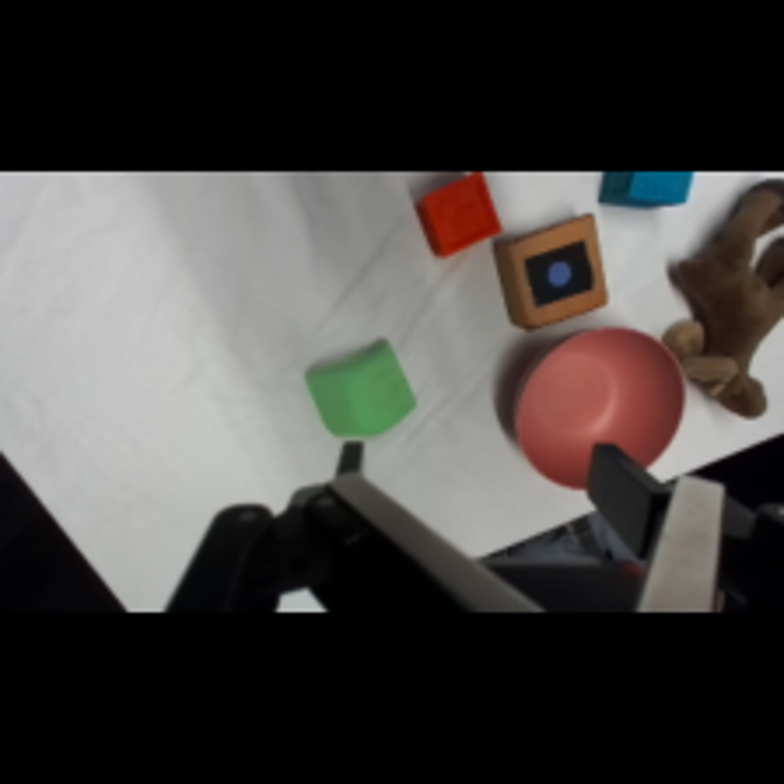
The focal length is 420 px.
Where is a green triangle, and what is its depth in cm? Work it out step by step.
Pixel: (362, 390)
Endpoints: (319, 413), (404, 371)
Apparent size = √((404 - 319)² + (413 - 371)²) = 95 px
Actual size ≈ 10.1 cm
Depth = focal length × actual size / apparent size = 420 × 10.1 / 95 = 44.7 cm
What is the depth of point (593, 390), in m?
0.484
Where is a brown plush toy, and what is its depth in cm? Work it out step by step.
Pixel: (733, 299)
Endpoints: (715, 400), (735, 202)
Apparent size = √((735 - 715)² + (400 - 202)²) = 199 px
Actual size ≈ 20.9 cm
Depth = focal length × actual size / apparent size = 420 × 20.9 / 199 = 44.1 cm
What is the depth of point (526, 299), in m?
0.416
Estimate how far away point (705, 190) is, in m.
0.435
